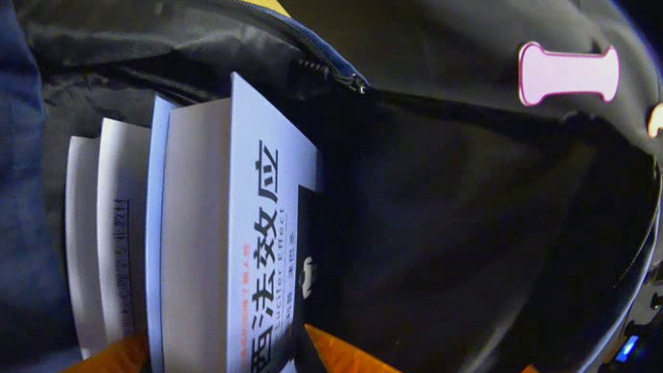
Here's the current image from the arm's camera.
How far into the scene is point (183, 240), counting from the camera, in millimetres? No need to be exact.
79
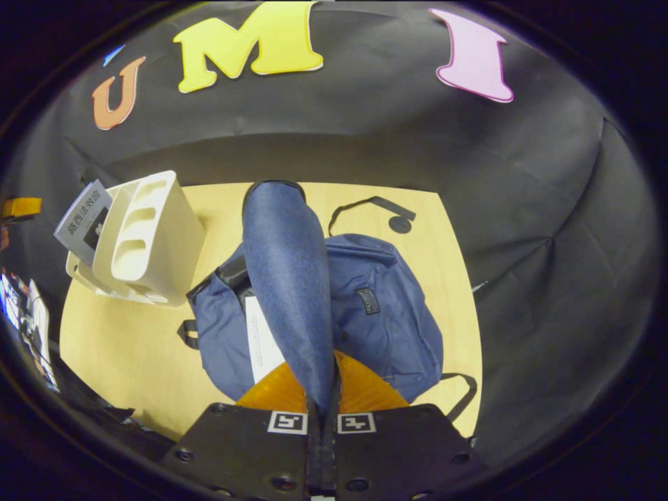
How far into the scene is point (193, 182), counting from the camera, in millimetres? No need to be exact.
589
